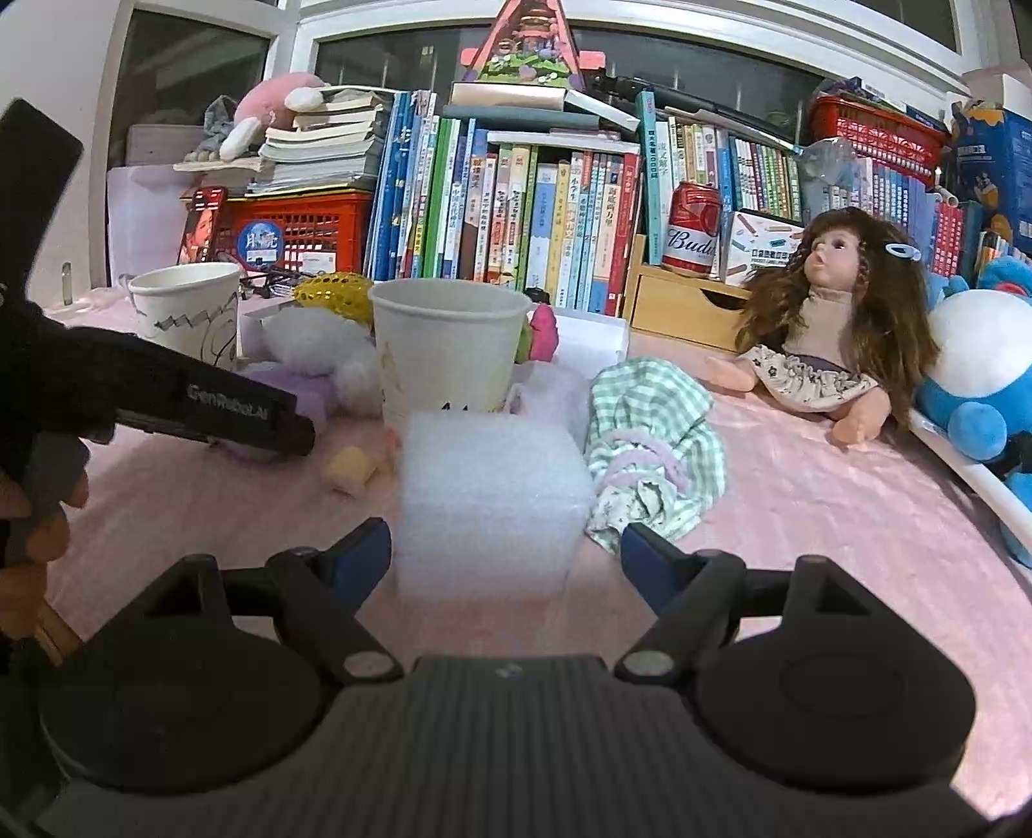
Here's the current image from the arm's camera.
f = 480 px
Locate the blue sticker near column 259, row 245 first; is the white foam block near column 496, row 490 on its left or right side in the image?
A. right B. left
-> A
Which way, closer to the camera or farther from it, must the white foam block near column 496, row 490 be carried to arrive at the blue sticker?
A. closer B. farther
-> B
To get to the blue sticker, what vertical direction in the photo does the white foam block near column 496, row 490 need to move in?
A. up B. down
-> A
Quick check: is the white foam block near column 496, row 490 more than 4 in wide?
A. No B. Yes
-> A
